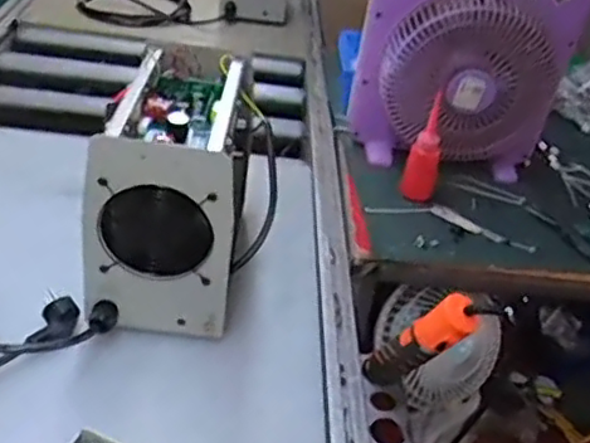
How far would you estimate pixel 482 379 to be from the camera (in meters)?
1.20

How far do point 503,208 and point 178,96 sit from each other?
53.4 cm

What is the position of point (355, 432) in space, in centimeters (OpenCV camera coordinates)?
(6.3, 21.8, 76.1)

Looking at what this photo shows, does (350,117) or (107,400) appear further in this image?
(350,117)

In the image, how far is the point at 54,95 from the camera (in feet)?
4.68

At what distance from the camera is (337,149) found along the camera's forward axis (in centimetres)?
126.8

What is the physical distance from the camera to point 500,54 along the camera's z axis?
1074mm

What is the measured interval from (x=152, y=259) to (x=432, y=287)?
44.4 centimetres

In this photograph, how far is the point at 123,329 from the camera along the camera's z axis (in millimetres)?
825

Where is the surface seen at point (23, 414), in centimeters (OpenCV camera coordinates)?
(-26.2, 18.7, 72.7)

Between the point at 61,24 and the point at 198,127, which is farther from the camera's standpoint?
the point at 61,24

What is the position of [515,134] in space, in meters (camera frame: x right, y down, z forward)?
(0.355, -0.141, 1.179)

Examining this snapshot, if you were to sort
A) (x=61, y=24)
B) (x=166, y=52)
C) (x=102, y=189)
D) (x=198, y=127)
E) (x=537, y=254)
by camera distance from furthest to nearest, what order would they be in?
1. (x=61, y=24)
2. (x=537, y=254)
3. (x=166, y=52)
4. (x=198, y=127)
5. (x=102, y=189)

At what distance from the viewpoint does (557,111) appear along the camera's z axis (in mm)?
1446

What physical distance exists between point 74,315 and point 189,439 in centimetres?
19.7

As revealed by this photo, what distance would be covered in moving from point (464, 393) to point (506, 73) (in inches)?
20.50

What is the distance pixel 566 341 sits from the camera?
146.0cm

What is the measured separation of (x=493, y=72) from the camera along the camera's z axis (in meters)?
1.09

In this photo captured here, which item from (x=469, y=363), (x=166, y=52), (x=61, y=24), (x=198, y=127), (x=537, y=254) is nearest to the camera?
(x=198, y=127)

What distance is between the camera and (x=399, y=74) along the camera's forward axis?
1.13m

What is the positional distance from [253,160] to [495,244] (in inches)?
14.38

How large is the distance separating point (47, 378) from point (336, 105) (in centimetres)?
82.1
